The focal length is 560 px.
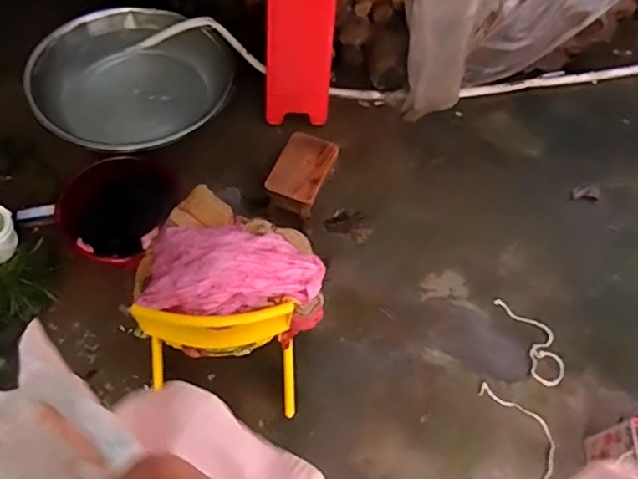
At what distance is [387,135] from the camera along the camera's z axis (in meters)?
1.809

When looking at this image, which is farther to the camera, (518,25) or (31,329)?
(518,25)

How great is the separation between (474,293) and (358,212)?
1.269 feet

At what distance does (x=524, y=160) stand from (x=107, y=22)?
138.3cm

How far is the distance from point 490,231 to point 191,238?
3.120 feet

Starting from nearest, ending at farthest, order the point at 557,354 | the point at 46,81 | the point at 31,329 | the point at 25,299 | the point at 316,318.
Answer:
the point at 31,329
the point at 316,318
the point at 25,299
the point at 557,354
the point at 46,81

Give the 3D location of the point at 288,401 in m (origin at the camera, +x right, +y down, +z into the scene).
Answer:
(-0.075, 0.387, 1.346)

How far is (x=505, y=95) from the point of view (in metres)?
1.896

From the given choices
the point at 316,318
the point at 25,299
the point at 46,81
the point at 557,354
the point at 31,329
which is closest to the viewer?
the point at 31,329

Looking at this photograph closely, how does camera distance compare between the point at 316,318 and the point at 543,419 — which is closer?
the point at 316,318

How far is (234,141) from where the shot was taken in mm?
1750

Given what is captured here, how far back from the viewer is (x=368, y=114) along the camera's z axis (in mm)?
1843

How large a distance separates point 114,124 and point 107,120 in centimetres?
2.5

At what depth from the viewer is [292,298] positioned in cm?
101.0

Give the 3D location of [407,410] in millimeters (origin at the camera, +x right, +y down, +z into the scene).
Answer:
(203, 400, 1352)

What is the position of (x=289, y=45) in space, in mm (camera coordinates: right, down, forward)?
(-89, -568, 1626)

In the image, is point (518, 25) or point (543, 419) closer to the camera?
point (543, 419)

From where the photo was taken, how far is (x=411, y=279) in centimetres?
155.4

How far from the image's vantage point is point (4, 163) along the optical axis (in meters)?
1.551

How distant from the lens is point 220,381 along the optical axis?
4.529 ft

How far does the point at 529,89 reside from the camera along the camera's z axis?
191.6 centimetres

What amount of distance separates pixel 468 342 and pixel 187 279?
0.819 meters

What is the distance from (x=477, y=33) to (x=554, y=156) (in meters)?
0.448
